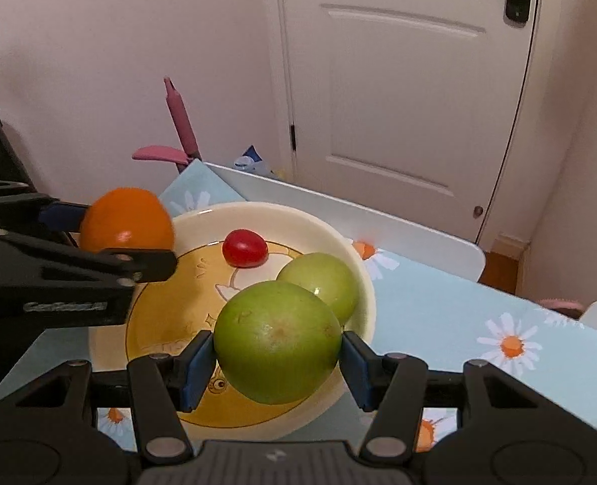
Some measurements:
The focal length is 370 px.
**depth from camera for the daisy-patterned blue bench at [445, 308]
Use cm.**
27.2

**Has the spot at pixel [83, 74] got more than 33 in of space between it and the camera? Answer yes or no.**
No.

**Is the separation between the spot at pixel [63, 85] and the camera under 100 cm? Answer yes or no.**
Yes.

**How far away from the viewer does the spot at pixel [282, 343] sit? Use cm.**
11.7

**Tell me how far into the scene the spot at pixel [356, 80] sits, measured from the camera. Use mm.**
1114

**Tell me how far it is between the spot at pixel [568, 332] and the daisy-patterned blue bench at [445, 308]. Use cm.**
11.3

